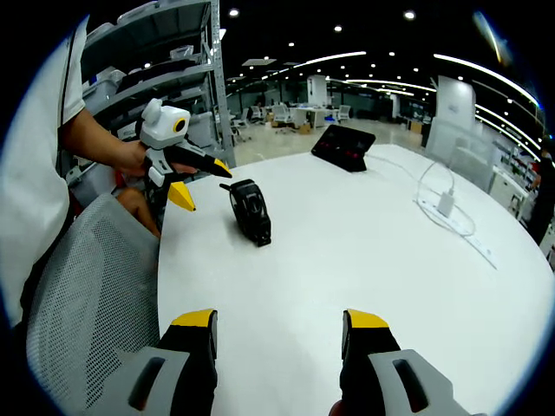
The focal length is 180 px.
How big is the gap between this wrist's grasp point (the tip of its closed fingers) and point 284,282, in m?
0.111

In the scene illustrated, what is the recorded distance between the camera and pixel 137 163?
22.2 centimetres

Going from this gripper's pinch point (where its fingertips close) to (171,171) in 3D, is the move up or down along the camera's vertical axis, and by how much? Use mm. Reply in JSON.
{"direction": "up", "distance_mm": 133}

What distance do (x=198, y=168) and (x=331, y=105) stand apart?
216.12 inches

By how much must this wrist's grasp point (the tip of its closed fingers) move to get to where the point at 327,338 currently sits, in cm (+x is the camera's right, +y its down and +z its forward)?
(4.8, 6.7, 4.3)

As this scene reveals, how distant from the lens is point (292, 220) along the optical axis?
34.0 cm

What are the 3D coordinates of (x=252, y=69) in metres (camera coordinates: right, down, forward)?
(-0.835, -4.667, 4.158)

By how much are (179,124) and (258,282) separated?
0.270 metres

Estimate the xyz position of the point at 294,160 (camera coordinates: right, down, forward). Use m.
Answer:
(0.049, -0.207, 0.599)

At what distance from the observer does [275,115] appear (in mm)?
4310

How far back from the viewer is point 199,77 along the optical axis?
2.824 ft

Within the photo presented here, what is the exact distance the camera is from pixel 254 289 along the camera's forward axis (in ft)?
0.747

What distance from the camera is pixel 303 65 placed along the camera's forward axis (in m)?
4.063

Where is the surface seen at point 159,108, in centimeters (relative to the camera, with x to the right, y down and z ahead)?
(-18.4, -17.3, 19.6)

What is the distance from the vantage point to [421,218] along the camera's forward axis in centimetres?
31.7

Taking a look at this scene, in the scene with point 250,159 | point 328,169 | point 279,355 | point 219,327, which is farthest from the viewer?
point 250,159

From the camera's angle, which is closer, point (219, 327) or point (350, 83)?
point (219, 327)

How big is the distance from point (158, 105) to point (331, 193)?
39.3 centimetres

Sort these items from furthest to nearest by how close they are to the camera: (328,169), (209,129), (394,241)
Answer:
(209,129) → (328,169) → (394,241)

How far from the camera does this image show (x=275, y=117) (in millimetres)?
4316

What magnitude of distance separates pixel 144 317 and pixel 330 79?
6419 millimetres

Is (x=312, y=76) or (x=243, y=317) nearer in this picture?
(x=243, y=317)

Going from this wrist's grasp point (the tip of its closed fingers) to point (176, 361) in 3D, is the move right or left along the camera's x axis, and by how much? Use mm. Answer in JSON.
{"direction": "left", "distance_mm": 44}

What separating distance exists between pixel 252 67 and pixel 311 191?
596.4cm

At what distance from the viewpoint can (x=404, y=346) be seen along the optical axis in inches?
5.46

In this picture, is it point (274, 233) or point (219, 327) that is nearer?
point (219, 327)

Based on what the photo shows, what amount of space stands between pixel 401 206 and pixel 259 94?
19.436ft
